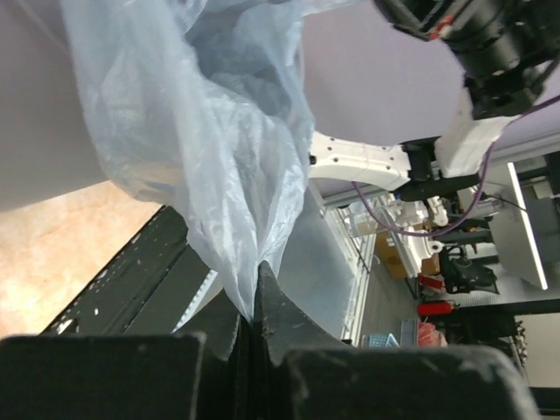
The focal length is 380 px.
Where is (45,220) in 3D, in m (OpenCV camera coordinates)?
(-0.230, 0.011, 0.353)

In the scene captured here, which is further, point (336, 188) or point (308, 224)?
point (336, 188)

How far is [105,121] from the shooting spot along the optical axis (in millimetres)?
116

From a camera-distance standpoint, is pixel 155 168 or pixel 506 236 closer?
pixel 155 168

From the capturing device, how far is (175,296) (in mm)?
466

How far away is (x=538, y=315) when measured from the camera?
380.2cm

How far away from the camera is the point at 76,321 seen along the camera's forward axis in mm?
357

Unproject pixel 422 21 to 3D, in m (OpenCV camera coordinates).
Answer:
(0.114, -0.152, 0.312)

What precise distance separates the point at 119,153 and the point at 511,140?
866mm

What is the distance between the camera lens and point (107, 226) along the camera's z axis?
1.354ft

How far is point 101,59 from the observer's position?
11.2 cm

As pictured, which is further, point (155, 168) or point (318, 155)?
point (318, 155)

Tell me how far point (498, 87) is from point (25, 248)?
0.495 m

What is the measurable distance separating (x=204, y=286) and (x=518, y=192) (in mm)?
985

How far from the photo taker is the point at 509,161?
817 mm

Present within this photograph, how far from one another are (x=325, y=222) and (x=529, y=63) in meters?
0.599

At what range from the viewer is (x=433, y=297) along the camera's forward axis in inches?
186.79

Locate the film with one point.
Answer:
[217,149]
